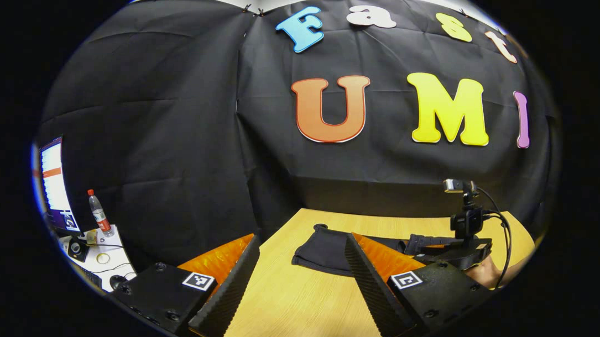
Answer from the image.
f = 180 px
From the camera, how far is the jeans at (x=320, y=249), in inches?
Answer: 18.0 in, roughly.
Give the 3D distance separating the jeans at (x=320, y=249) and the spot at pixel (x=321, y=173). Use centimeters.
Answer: Around 29.7 cm.
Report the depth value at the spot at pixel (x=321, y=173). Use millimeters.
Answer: Approximately 625 mm.
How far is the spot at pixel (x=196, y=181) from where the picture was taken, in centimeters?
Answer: Close to 65.5 cm.
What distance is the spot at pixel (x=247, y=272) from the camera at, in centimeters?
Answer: 10.2 cm from the camera.
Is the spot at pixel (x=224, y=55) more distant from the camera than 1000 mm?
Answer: Nope.
